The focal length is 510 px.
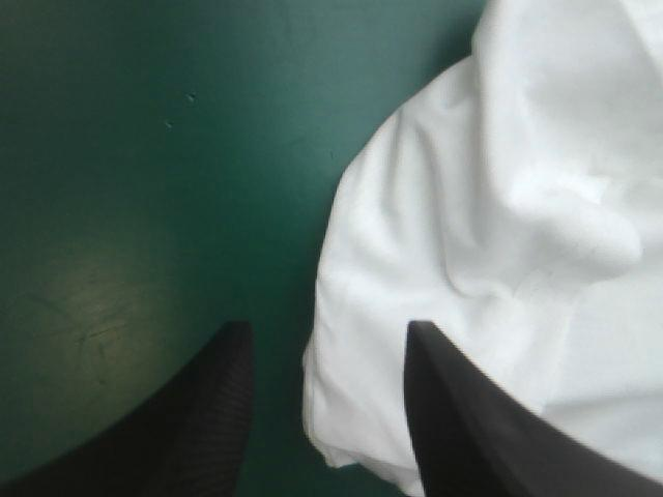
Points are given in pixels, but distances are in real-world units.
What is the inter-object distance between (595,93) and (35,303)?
0.678 ft

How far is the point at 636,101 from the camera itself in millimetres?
164

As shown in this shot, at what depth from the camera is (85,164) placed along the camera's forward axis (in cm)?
19.0

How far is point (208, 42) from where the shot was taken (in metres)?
0.191

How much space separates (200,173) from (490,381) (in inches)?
5.33

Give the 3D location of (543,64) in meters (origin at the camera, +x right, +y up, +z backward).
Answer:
(0.069, 0.050, -0.164)

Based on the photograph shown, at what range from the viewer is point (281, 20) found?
0.192m

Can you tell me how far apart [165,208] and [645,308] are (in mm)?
176

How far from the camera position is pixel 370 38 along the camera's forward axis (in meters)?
0.192

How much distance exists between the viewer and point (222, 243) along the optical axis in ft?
0.631

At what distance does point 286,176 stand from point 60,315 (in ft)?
0.320

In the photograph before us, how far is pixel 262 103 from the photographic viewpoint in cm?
19.2

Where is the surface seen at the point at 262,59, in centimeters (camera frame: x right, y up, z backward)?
(-2.4, 6.1, -19.2)

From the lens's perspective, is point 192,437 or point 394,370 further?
point 394,370

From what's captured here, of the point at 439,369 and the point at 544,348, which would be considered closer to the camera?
the point at 439,369

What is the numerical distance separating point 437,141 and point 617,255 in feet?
0.223

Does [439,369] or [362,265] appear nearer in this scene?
[439,369]

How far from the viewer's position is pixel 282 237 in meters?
0.193

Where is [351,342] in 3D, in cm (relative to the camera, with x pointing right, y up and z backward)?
(0.9, -4.2, -17.9)

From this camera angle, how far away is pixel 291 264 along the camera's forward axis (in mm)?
193
